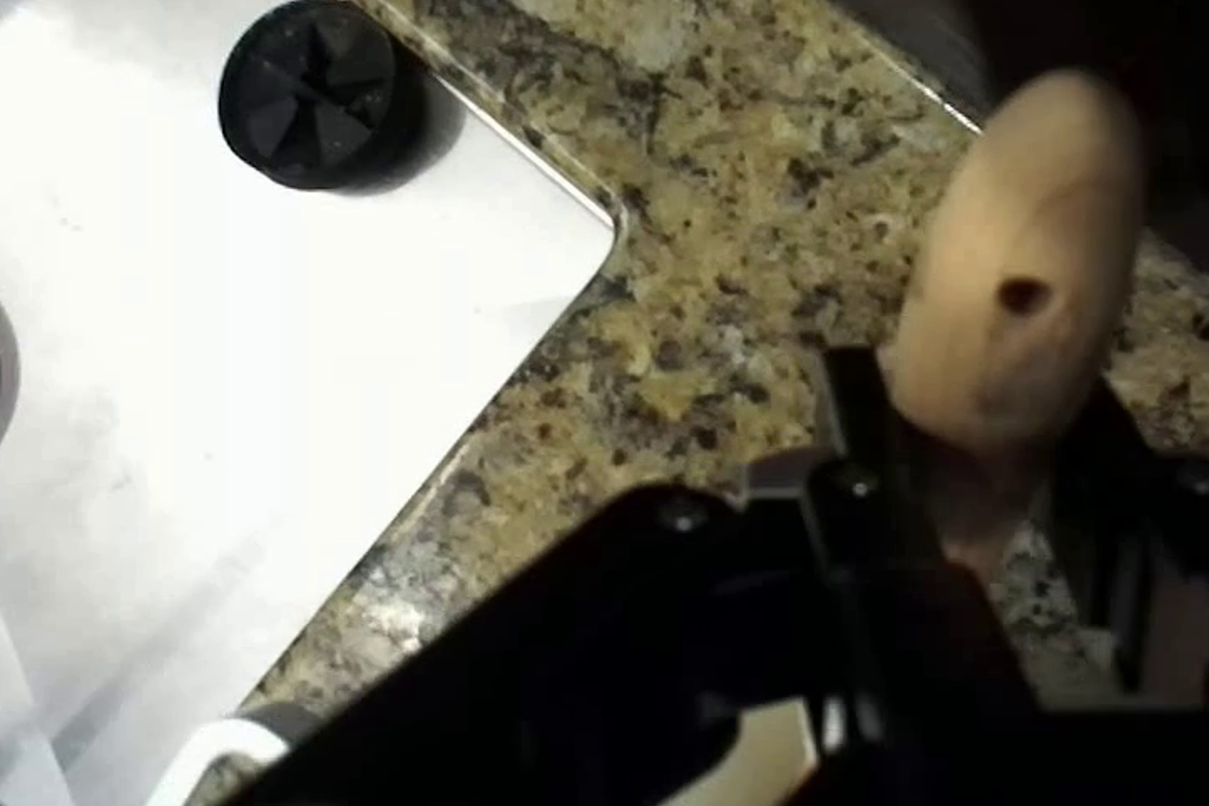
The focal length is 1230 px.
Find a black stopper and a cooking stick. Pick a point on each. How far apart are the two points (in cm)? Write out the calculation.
Black stopper: at (316, 97), depth ~ 51.6 cm
Cooking stick: at (1029, 248), depth ~ 13.1 cm
Gap in the image plane ~ 22.6 cm
Depth gap = 51.6 - 13.1 = 38.5 cm
Straight-line distance = sqrt(gap in the image plane**2 + depth gap**2) = sqrt(22.6**2 + 38.5**2) = 44.6 cm
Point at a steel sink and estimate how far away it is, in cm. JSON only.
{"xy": [166, 268], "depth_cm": 55.4}
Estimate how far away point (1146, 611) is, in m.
0.14
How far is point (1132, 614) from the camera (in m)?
0.14
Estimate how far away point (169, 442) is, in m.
0.55
